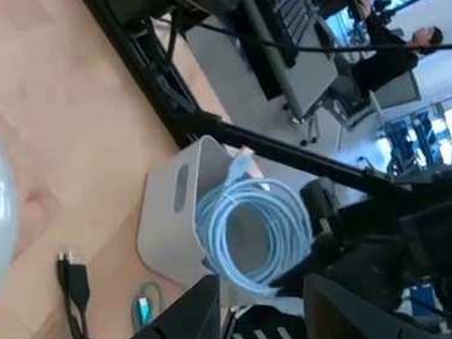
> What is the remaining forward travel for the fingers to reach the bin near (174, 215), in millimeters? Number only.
260
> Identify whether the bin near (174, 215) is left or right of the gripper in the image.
left
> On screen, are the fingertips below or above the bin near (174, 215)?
below
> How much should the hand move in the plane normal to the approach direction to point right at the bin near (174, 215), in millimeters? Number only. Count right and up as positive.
[-59, -71]
